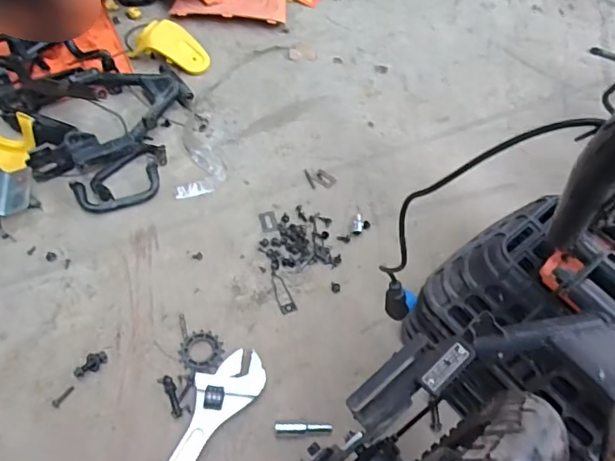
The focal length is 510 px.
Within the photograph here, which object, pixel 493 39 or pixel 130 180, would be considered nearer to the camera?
pixel 130 180

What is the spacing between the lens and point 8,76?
949mm

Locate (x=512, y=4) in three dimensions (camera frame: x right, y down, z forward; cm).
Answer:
(54.7, -60.5, 136.6)

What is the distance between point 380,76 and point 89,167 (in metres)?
0.658

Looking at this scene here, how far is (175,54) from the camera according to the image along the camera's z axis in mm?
1106

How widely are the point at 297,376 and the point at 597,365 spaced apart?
41.2 centimetres

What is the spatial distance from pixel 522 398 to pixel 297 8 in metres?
1.111

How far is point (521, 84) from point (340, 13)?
0.474m

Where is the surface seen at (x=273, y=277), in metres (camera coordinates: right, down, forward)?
(-0.056, 0.078, 0.850)

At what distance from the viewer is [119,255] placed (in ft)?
2.784

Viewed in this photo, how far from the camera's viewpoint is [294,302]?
2.717 ft

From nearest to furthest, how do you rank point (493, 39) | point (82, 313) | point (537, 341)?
1. point (537, 341)
2. point (82, 313)
3. point (493, 39)

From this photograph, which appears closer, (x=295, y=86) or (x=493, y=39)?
(x=295, y=86)

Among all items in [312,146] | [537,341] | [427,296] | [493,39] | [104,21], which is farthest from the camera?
[493,39]

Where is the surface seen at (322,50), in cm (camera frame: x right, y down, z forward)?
(3.4, -42.4, 120.1)

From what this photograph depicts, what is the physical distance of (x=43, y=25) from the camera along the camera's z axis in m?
1.080

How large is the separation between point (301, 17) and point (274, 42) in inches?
4.83

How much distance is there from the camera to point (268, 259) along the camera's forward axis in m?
0.868

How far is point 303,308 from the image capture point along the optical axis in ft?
2.710

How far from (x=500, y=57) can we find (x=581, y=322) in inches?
36.88

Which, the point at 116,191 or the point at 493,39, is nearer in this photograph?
the point at 116,191

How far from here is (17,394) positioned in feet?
2.314

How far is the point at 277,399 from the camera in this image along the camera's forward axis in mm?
735
